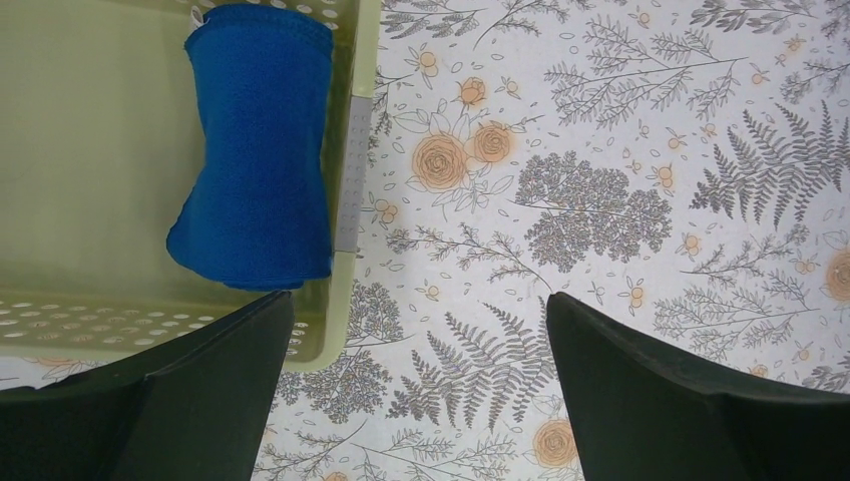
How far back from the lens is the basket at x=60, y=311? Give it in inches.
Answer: 9.9
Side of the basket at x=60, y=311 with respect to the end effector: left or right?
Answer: left
